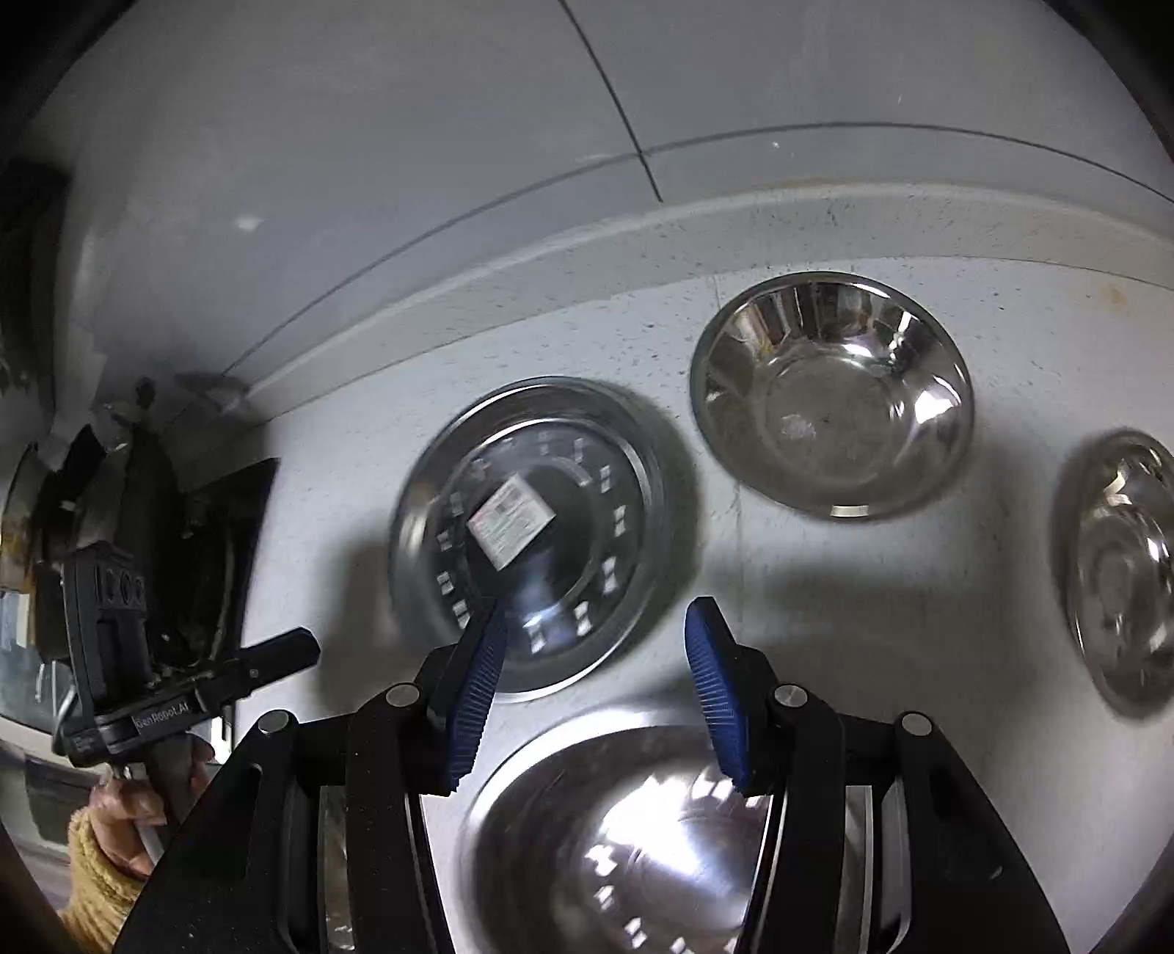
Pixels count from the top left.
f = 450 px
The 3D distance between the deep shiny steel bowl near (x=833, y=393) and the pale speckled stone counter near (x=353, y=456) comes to 341mm.
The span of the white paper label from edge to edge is 43mm.
